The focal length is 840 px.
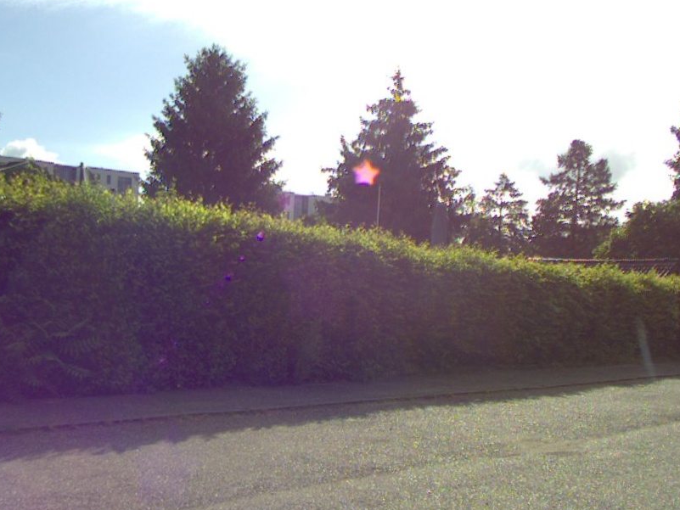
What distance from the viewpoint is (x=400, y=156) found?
40.1 metres

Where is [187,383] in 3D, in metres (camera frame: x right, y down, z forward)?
(-1.97, 1.59, 10.70)

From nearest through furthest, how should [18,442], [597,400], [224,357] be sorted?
[18,442], [224,357], [597,400]

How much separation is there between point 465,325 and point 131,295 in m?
7.79

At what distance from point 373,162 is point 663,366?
71.7 feet

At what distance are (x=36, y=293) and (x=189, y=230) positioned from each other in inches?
95.3

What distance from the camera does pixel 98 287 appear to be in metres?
9.49

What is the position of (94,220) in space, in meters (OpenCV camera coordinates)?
(-2.82, -0.40, 9.44)

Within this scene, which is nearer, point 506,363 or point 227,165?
point 506,363

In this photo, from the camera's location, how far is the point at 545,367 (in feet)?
57.0

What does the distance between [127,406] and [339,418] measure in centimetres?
236

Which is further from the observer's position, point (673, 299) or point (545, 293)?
point (673, 299)

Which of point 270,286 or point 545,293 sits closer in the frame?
point 270,286

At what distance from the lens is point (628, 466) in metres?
8.17

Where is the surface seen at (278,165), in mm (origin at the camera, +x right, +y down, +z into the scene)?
(-3055, -4099, 40967)

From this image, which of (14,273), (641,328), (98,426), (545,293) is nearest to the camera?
(98,426)

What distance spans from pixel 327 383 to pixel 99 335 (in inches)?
153

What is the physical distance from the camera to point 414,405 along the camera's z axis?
1084 centimetres

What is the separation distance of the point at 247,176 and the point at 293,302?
97.4 feet

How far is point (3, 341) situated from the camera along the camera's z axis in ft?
27.7

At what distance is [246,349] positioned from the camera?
11492mm

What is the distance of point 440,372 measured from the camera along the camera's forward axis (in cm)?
1493

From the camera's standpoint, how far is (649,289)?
75.4 ft
